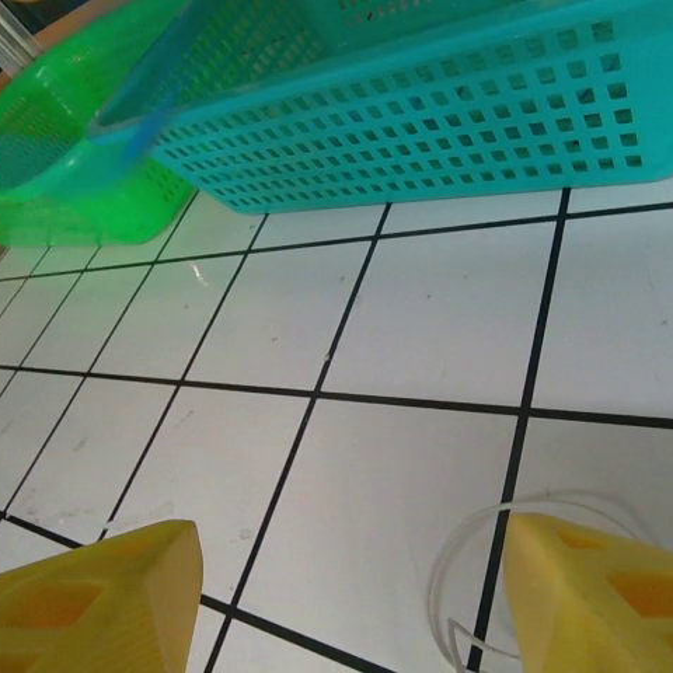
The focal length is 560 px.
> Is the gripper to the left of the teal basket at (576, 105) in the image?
yes
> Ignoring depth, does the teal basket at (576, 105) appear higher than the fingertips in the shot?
yes
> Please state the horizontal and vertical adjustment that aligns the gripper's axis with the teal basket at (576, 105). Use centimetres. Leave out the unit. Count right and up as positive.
(8.6, 6.0)
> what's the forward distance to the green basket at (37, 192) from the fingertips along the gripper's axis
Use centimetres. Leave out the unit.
30.3
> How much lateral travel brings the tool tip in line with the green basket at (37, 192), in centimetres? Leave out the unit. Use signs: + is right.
-20.3
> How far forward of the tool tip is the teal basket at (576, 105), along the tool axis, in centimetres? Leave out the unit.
15.4
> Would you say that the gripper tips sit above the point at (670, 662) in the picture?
yes
